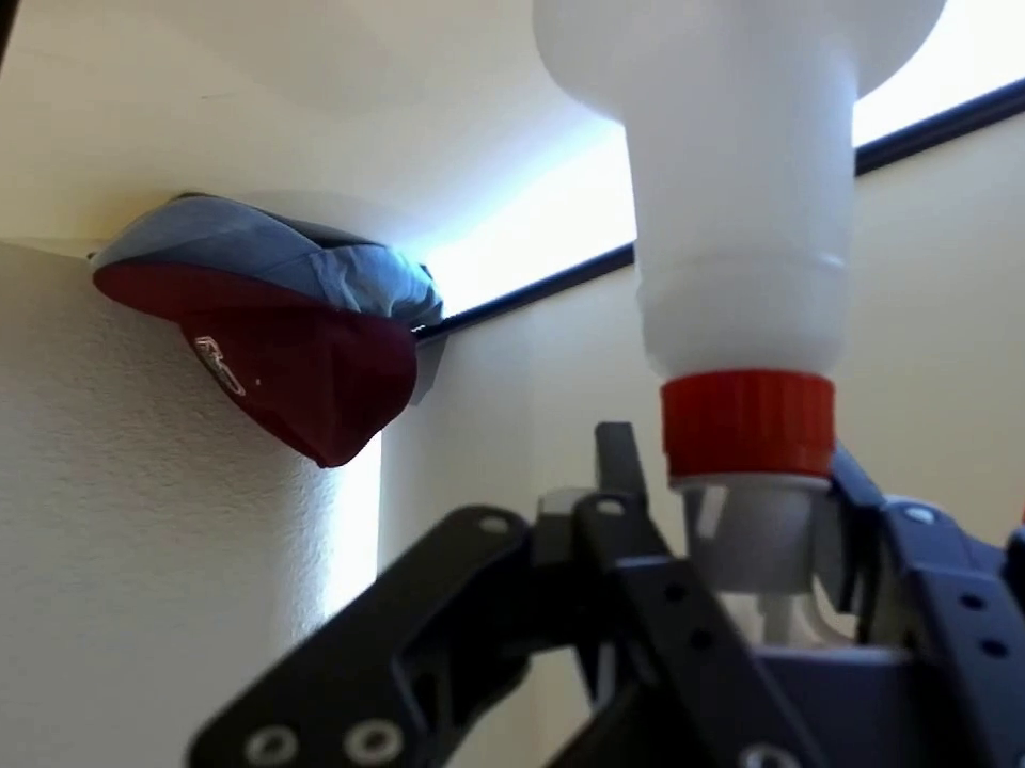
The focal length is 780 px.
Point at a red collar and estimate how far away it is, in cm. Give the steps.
Position in the image: (747, 426)
Edges: (663, 428), (833, 422)
Span in the image = √((833 - 663)² + (428 - 422)²) = 170 px
Real span ≈ 3.2 cm
Distance = focal length × real span / span in the image = 780 × 3.2 / 170 = 14.7 cm
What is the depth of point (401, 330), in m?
0.70
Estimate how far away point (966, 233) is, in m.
0.41
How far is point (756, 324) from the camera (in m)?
0.15
